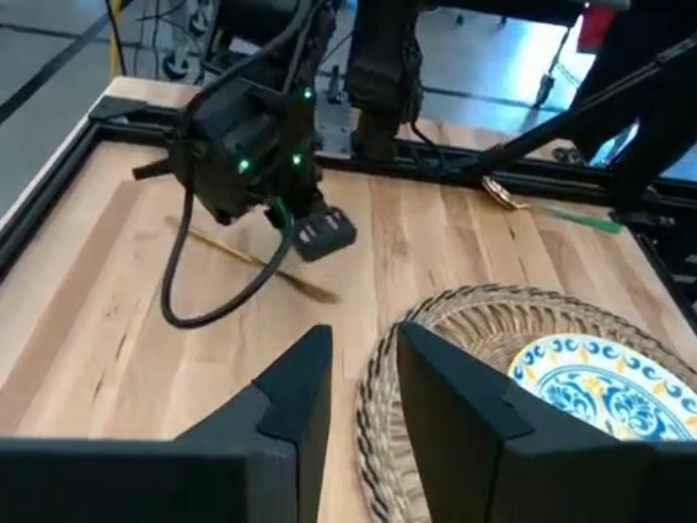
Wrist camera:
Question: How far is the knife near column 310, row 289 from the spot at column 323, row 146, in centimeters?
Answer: About 24.5 cm.

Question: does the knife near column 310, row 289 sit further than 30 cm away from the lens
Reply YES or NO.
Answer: YES.

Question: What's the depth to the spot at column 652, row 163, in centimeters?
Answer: About 65.4 cm.

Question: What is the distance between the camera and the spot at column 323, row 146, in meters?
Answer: About 0.644 m.

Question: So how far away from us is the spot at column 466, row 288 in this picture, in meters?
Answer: About 0.521 m.

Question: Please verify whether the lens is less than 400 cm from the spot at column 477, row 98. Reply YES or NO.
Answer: YES.

